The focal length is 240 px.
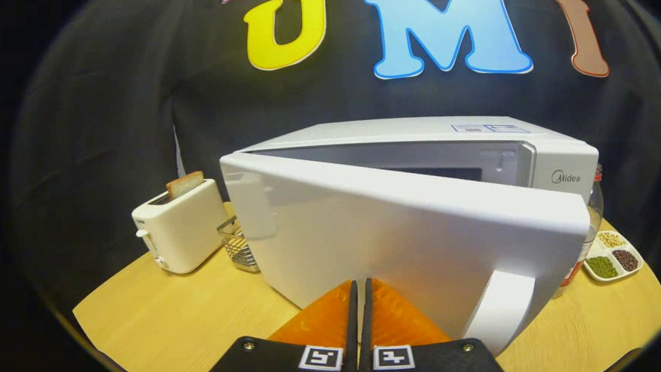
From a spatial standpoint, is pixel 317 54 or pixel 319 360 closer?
pixel 319 360

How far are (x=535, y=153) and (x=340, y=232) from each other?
6.17 inches

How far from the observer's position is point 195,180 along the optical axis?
1.569ft

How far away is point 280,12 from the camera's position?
0.508m

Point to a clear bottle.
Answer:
[596, 218]

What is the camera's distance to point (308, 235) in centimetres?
17.5

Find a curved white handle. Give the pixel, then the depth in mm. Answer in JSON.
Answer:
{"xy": [505, 307], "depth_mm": 68}

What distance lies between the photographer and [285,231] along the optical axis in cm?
20.3

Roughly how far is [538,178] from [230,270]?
483mm

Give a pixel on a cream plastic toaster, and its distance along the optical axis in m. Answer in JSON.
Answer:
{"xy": [180, 227], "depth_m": 0.402}

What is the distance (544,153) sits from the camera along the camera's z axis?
12.8cm

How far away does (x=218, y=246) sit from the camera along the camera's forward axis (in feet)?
1.646

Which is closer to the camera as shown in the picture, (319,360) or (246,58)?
(319,360)

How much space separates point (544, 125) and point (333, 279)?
52.2 centimetres

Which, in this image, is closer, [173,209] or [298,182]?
[298,182]

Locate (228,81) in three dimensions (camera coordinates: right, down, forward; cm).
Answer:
(-32.3, -35.9, 63.9)

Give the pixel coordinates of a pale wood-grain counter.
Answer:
[167,326]

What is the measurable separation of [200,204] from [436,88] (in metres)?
0.570

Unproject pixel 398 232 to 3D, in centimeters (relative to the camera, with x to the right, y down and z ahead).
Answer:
(3.2, 2.6, 11.4)

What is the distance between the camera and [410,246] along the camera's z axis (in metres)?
0.111

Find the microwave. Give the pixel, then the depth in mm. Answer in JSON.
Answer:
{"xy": [449, 153], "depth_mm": 183}

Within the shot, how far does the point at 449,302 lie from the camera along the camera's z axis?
107mm

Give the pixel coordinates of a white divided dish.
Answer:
(613, 256)
